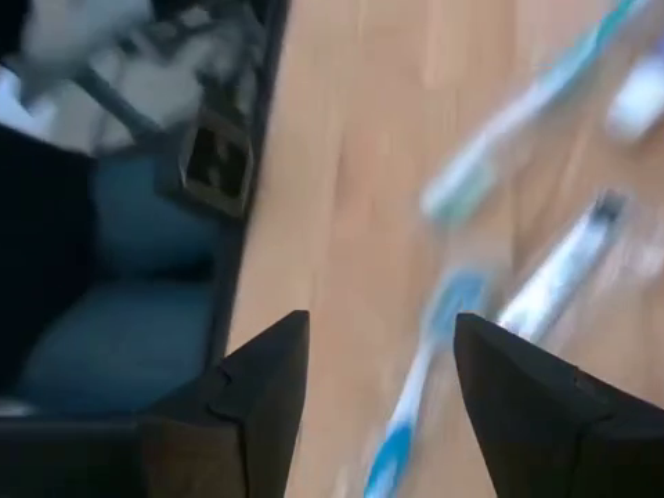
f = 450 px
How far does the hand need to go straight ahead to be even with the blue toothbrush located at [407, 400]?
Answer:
6.0 centimetres in the pointing direction.
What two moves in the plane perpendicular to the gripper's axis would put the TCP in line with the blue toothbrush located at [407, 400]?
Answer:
It's 1.4 centimetres right and 7.0 centimetres down.
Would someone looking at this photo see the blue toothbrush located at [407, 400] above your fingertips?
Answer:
No.
